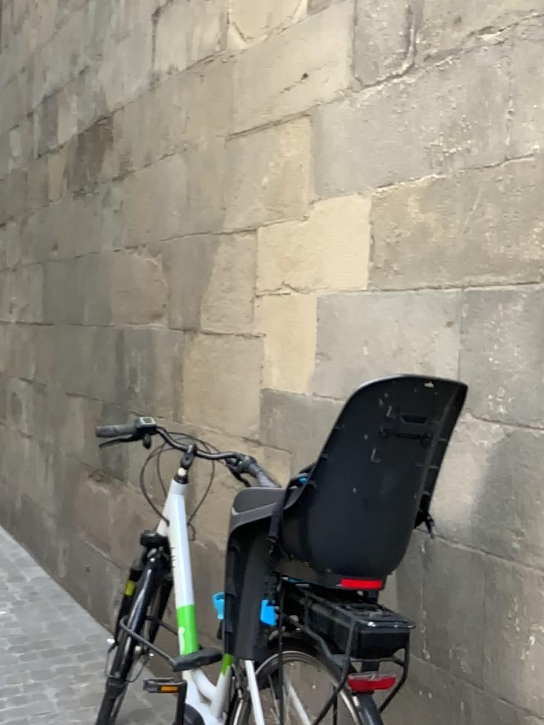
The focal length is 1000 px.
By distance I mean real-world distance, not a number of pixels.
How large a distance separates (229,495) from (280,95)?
132cm

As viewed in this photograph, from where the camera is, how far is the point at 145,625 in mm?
3251

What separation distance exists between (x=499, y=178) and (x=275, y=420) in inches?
45.8

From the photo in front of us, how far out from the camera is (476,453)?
7.34 feet

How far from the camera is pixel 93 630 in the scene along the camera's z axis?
4500 mm

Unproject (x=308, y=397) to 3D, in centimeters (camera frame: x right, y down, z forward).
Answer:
(10, 10, 289)

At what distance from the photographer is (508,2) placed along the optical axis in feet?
7.13

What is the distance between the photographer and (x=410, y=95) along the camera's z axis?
248 centimetres

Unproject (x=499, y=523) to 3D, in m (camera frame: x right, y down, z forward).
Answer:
(0.49, 0.35, 2.18)

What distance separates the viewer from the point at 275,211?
309 centimetres

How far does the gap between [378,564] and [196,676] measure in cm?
85

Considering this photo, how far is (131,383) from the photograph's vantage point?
428 cm

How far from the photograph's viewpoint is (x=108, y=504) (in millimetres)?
4439

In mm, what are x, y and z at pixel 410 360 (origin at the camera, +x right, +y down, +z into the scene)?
(337, -6, 2441)

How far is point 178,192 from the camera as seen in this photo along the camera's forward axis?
3.80 m

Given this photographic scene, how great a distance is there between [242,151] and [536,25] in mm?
1365
